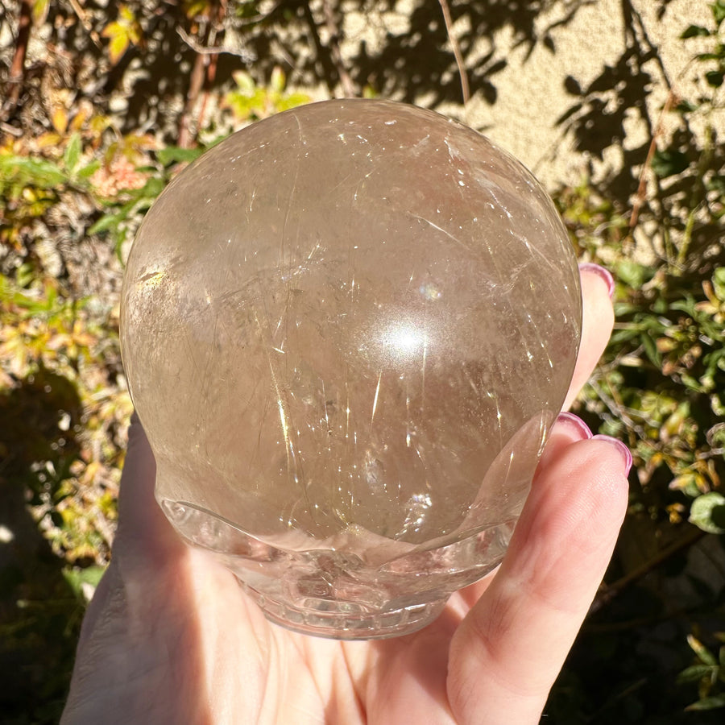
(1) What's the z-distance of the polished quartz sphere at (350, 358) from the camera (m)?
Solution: 0.186 meters
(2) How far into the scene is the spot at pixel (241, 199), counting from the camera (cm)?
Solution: 19.4 centimeters
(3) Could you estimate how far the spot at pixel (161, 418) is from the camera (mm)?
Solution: 199 millimeters
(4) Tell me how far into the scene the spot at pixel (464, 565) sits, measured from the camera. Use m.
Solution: 0.207 meters
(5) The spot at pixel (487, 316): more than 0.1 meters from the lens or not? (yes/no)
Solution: yes
